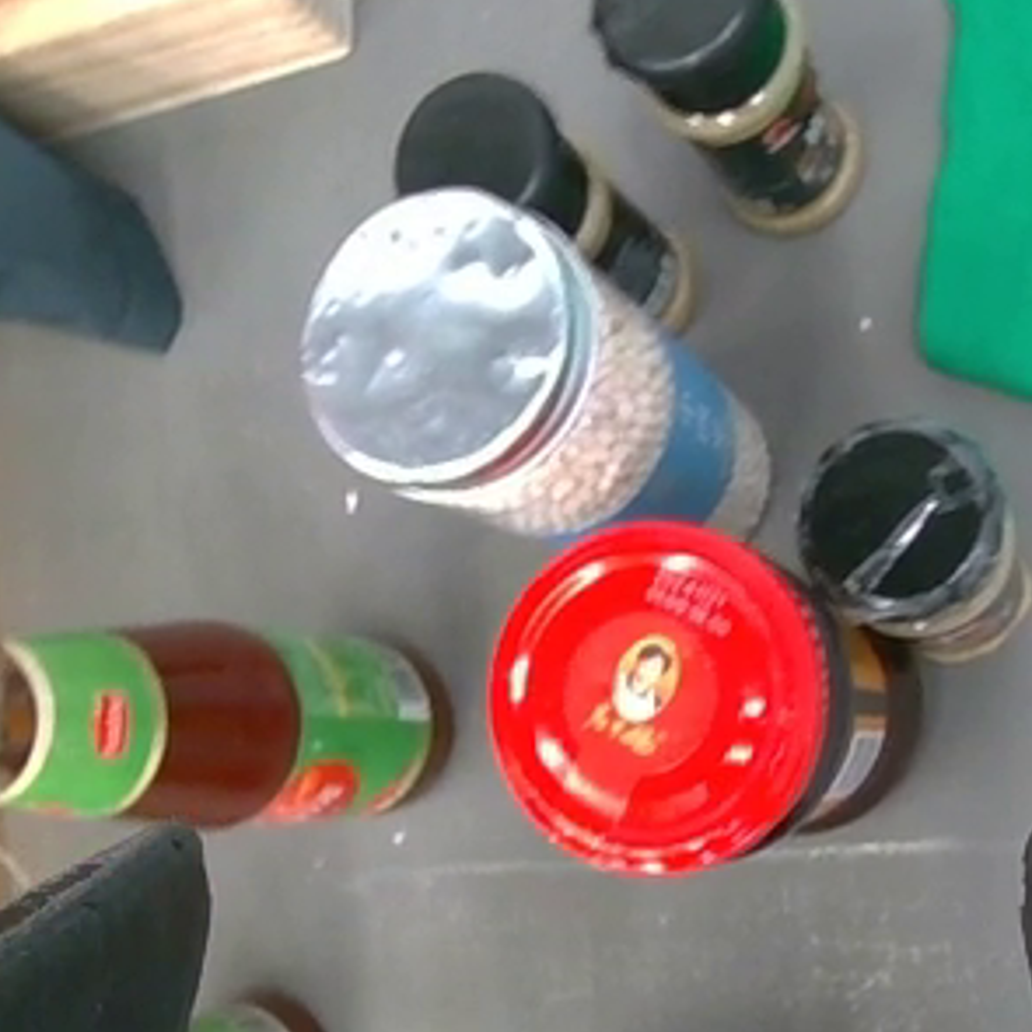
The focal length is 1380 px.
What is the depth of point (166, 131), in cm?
46.7
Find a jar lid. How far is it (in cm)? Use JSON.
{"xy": [659, 669], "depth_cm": 25.4}
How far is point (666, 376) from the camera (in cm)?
29.9
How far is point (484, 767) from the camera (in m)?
0.415
